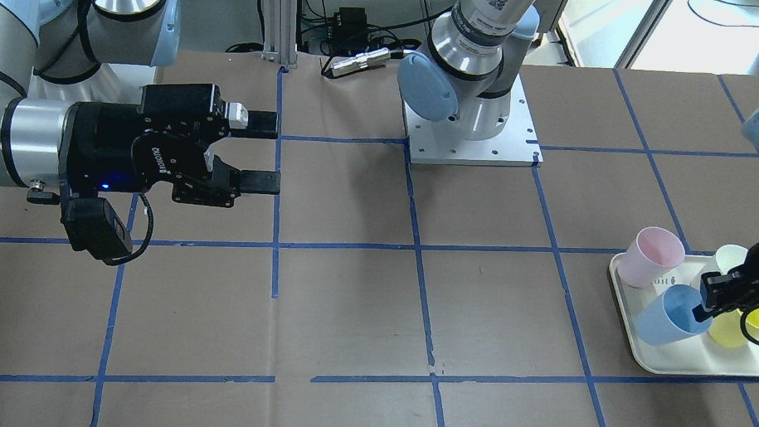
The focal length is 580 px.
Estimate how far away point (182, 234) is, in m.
0.976
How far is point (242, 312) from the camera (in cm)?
90.6
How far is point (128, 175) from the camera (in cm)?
47.9
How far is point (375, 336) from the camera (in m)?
0.898
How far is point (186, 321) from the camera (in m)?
0.896
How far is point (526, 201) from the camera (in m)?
1.042
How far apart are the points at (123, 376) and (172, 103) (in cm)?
51.4
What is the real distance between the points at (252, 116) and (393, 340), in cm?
51.7
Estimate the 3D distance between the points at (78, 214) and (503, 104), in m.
0.868
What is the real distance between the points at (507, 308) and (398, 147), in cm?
37.2
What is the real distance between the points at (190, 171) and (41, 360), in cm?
49.3
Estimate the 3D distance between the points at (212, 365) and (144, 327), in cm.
12.6
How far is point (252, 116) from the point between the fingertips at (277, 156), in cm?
5.9
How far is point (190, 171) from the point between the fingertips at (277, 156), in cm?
7.9
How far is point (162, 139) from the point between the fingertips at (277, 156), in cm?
9.9
